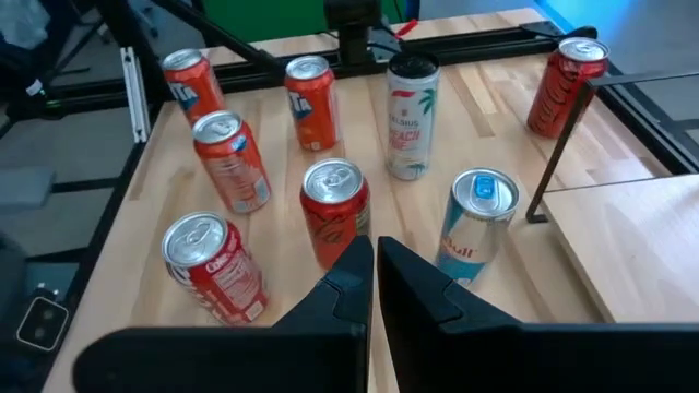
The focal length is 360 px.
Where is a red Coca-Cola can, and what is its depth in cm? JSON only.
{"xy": [210, 262], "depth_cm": 27.8}
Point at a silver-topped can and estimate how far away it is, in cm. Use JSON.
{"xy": [484, 195], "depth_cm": 27.7}
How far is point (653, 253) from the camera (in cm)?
32.6
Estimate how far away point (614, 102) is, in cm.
53.0
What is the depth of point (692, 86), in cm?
181.6
